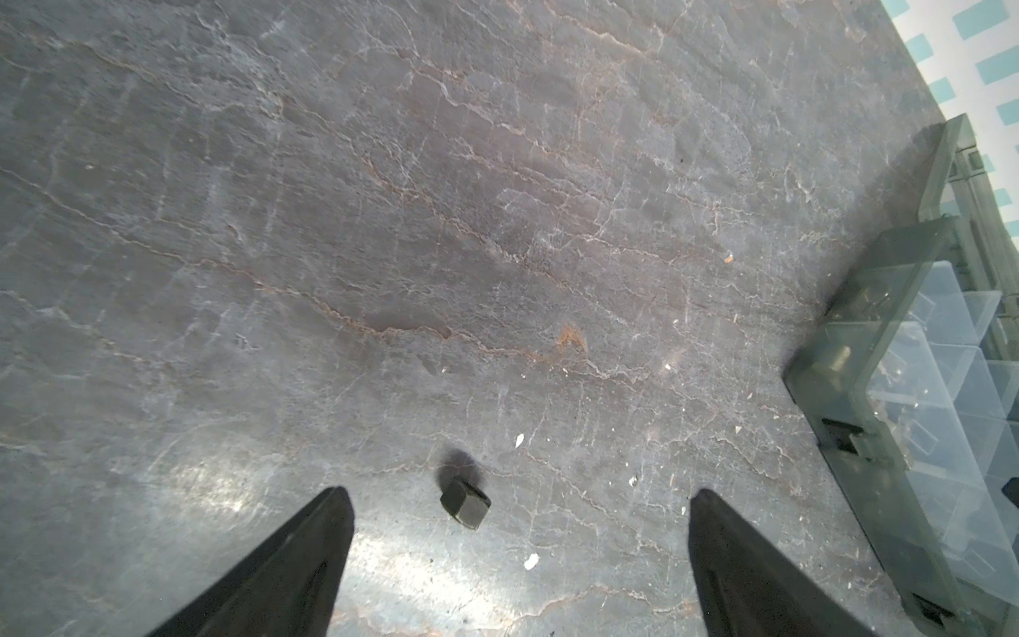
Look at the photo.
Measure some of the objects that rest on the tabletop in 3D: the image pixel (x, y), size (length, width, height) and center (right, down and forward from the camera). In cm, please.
1. small black cube: [465, 502], [1.8, 1.4, 2.1], [-2.2, 7.6, 16.7] cm

